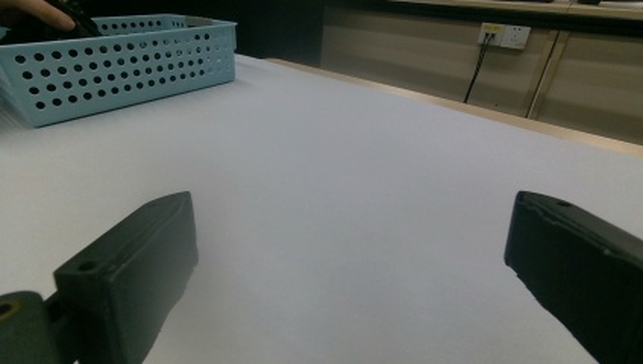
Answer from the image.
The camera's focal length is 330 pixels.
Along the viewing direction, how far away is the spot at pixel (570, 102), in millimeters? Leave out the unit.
1245
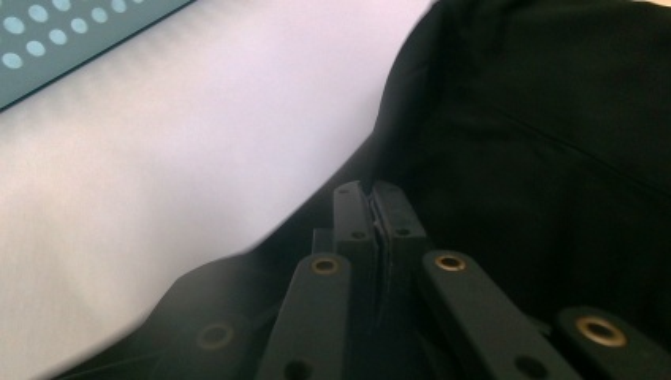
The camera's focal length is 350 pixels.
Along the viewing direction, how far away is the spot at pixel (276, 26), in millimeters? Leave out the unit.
239
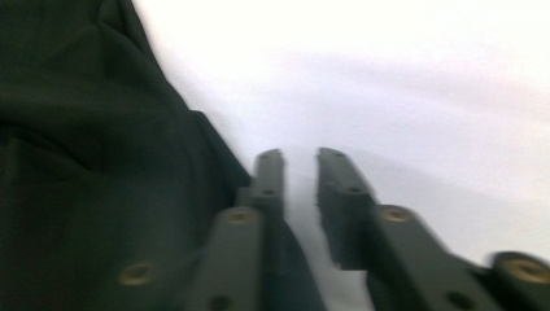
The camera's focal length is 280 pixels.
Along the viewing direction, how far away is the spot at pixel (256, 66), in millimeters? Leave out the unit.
172
